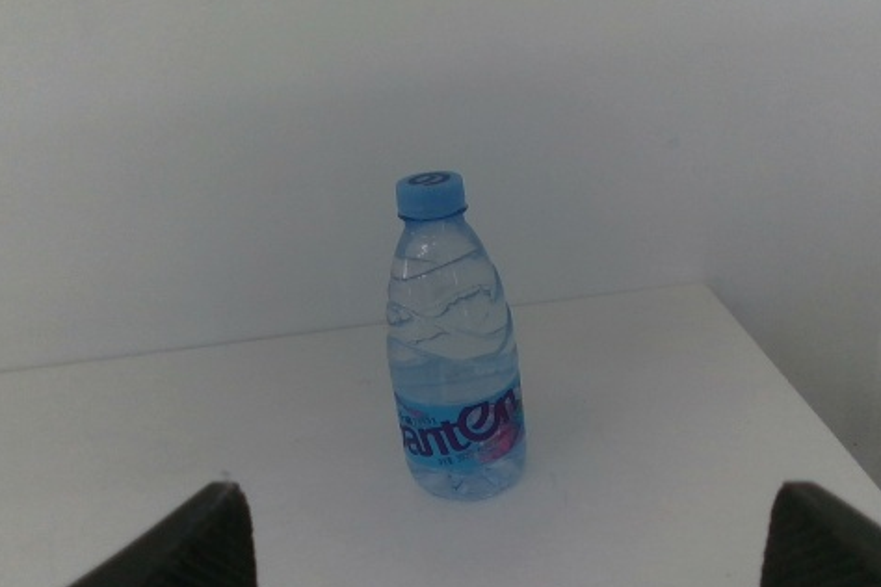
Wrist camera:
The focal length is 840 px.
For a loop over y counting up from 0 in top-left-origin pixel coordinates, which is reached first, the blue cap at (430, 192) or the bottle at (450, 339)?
the blue cap
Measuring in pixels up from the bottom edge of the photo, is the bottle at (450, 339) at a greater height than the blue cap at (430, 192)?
no
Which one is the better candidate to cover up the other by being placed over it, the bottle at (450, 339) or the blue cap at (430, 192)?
the bottle
